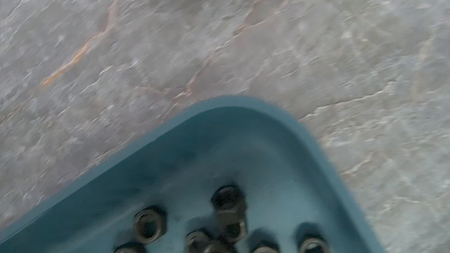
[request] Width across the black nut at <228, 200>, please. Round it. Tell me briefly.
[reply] 2 cm wide.
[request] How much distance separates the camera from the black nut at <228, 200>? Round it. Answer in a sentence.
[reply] It's about 19 cm away.
